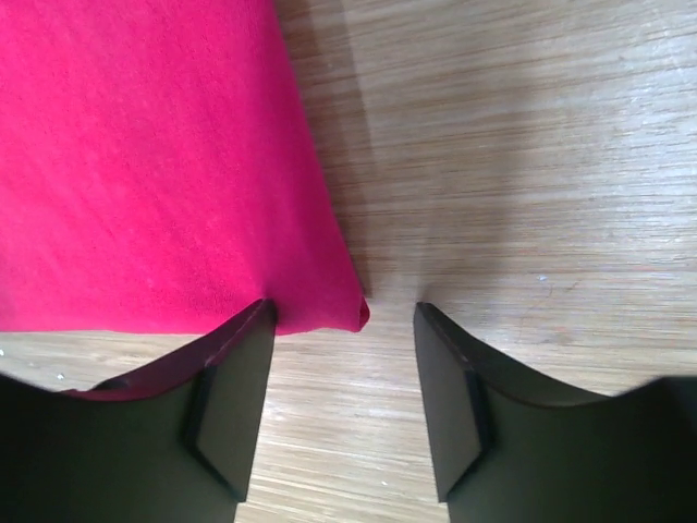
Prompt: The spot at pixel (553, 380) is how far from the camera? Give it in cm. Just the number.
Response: 7.9

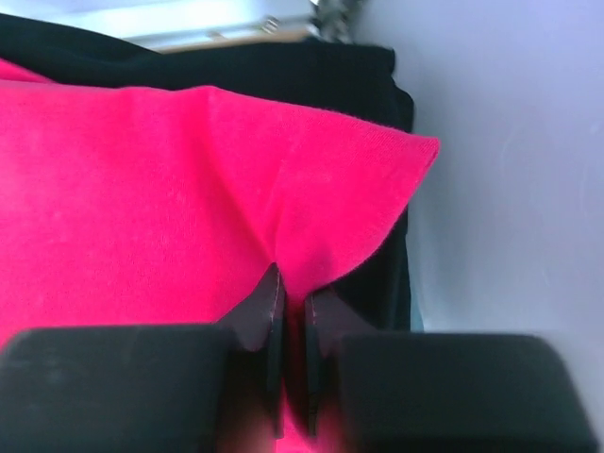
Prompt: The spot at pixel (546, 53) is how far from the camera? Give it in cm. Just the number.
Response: 12.7

